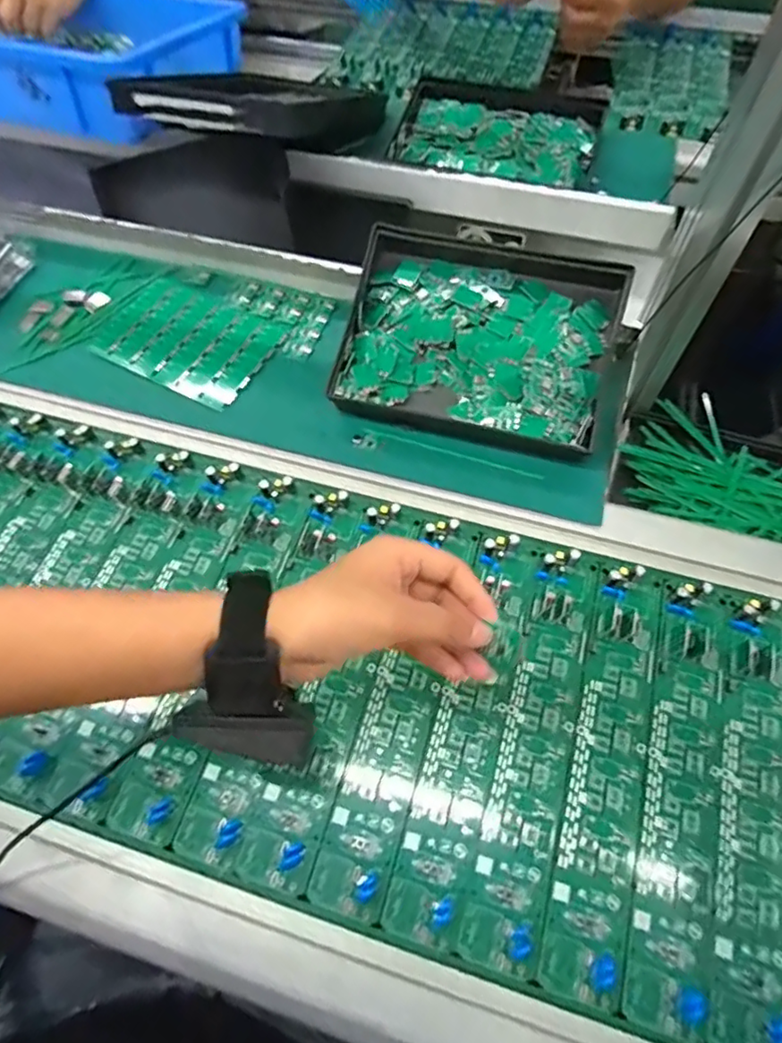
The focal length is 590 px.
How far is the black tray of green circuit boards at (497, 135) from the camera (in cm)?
67.8
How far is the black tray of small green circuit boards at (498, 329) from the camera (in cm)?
51.2
